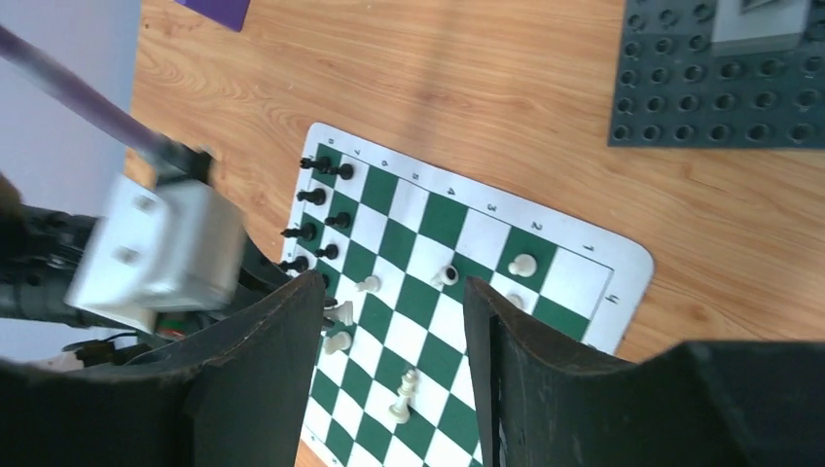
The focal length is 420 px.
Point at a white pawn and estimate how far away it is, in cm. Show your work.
Pixel: (399, 409)
Endpoints: (396, 423), (410, 370)
Size in the image = sqrt((410 - 396)^2 + (423 - 370)^2) = 55 px
True size: about 4.7 cm
Distance from the camera = focal length * true size / size in the image = 420 * 4.7 / 55 = 35.9 cm
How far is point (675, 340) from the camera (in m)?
0.25
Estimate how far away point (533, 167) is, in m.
0.29
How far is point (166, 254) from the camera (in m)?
0.14
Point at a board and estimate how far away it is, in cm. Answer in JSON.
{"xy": [434, 219], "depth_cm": 34.4}
